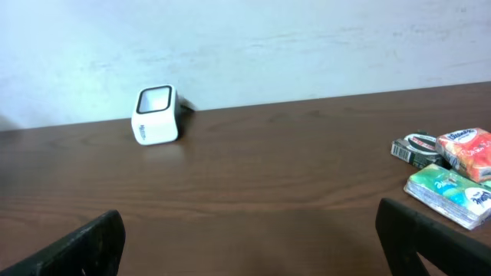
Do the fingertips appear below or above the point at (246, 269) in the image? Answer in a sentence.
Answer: In the image, the fingertips are above the point at (246, 269).
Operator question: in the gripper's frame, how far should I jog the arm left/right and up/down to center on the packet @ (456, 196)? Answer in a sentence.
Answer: It's 23.0 cm to the right and 9.9 cm down in the gripper's frame.
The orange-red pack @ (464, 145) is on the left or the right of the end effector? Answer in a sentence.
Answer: In this image, the orange-red pack @ (464, 145) sits on the gripper's right.
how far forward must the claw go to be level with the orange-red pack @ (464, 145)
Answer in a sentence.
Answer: Projected onto the approach axis, the distance from the fingertips to the orange-red pack @ (464, 145) comes to 20.6 cm.
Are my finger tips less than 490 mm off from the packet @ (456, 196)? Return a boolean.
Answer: true
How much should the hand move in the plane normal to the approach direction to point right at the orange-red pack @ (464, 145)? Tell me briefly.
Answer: It's 27.5 cm to the right and 6.6 cm down.
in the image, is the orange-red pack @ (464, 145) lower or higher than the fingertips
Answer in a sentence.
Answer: In the image, the orange-red pack @ (464, 145) appears higher than the fingertips.
